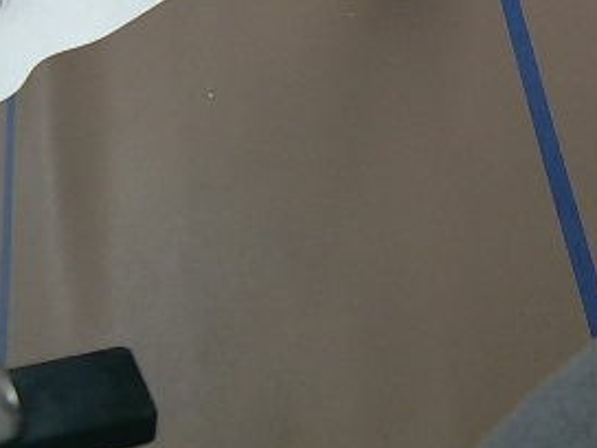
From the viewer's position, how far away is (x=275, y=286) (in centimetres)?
55.8

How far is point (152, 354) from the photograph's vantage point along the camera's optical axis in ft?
1.984

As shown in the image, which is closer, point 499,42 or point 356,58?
point 499,42

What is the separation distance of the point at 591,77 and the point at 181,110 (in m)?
0.282

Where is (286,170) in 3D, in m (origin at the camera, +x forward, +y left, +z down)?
(0.577, 0.007, -0.030)

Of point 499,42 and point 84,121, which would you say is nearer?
point 499,42

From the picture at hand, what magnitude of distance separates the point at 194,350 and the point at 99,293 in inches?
3.80

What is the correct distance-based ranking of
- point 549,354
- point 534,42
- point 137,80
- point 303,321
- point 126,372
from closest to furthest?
point 126,372, point 549,354, point 534,42, point 303,321, point 137,80

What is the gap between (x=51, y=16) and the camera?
38.64 inches

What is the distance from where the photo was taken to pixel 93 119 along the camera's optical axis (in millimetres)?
707

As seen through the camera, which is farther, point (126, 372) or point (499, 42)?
point (499, 42)

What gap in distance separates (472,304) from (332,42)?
0.188 metres

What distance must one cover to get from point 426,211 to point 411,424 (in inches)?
4.04

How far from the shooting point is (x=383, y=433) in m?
0.488

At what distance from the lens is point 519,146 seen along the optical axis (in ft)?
1.574

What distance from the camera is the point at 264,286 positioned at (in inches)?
22.16

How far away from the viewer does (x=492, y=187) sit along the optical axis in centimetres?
48.4

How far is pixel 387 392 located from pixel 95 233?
0.256 metres

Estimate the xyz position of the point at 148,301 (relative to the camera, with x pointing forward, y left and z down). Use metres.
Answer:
(0.619, 0.087, 0.045)

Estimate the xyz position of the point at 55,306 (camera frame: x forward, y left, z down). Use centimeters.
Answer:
(67.4, 15.1, 5.0)

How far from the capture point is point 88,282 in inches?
25.98

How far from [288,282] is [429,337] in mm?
98

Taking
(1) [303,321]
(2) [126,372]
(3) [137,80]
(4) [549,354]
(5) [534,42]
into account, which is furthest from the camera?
(3) [137,80]
